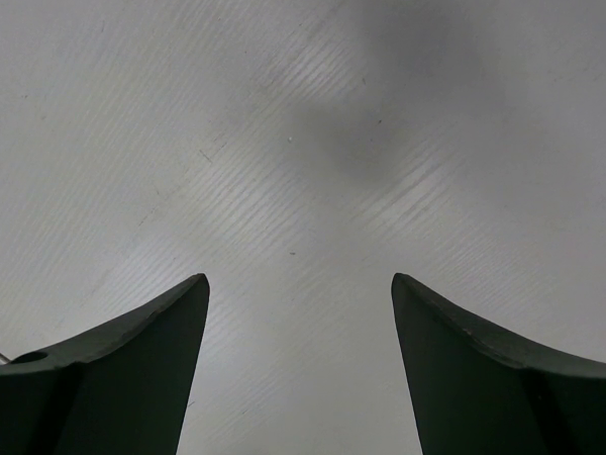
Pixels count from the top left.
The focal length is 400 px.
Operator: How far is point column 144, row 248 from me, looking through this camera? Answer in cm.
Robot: About 28.0 centimeters
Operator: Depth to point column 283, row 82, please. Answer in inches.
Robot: About 9.0 inches
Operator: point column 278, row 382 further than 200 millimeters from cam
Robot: Yes
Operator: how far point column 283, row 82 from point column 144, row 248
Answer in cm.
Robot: About 15.0 centimeters
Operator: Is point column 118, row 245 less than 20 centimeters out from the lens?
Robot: No
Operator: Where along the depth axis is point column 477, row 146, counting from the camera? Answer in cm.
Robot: About 22.9 centimeters
